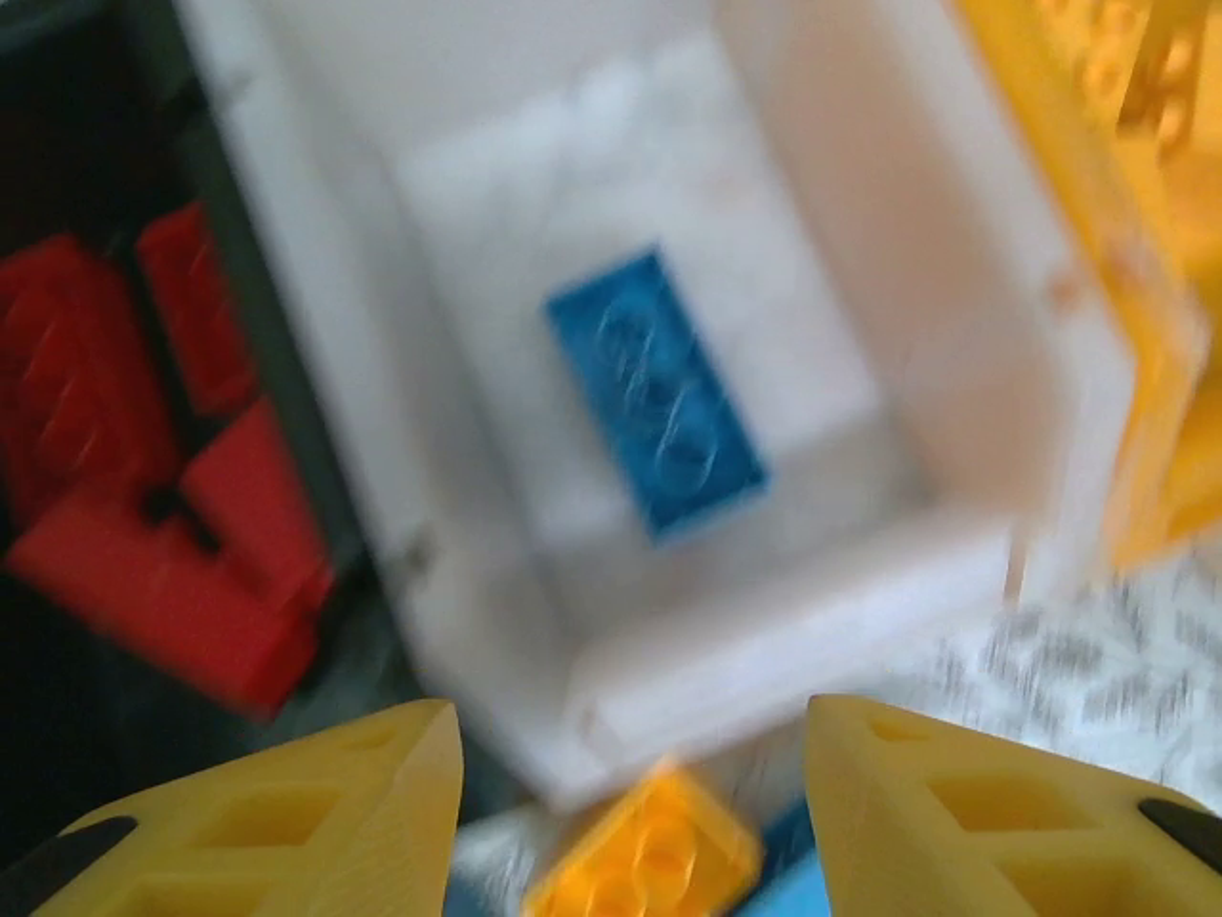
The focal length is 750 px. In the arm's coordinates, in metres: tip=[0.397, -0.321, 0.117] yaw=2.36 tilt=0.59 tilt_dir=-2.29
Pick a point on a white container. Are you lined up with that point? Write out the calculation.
White container: at (447, 161)
Spot straight below the gripper: (642, 671)
Gap right in the image ≈ -0.051 m
Gap up in the image ≈ 0.131 m
Image right, in the arm's axes = (cos(yaw), sin(yaw)) = (cos(2.36), sin(2.36)) = (-0.710, 0.704)
Image up, in the arm's axes = (-sin(yaw), cos(yaw)) = (-0.704, -0.710)
Move = gap right · image right + gap up · image up = -0.051 · (-0.710, 0.704) + 0.131 · (-0.704, -0.710) = (-0.056, -0.129) m
Goal = tip + move = (0.397, -0.321) + (-0.056, -0.129) = (0.341, -0.450) m
Length of the move = √((-0.056)² + (-0.129)²) = 0.141 m
Lined up (within 0.02 m)? 0.141 ≥ 0.02, so no
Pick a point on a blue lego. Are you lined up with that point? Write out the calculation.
Blue lego: at (676, 438)
Spot straight below the gripper: (642, 671)
Gap right in the image ≈ 0.009 m
Gap up in the image ≈ 0.049 m
Image right, in the arm's axes = (cos(yaw), sin(yaw)) = (cos(2.36), sin(2.36)) = (-0.710, 0.704)
Image up, in the arm's axes = (-sin(yaw), cos(yaw)) = (-0.704, -0.710)
Move = gap right · image right + gap up · image up = 0.009 · (-0.710, 0.704) + 0.049 · (-0.704, -0.710) = (-0.041, -0.028) m
Goal = tip + move = (0.397, -0.321) + (-0.041, -0.028) = (0.356, -0.349) m
Length of the move = √((-0.041)² + (-0.028)²) = 0.050 m
Lined up (within 0.02 m)? 0.050 ≥ 0.02, so no
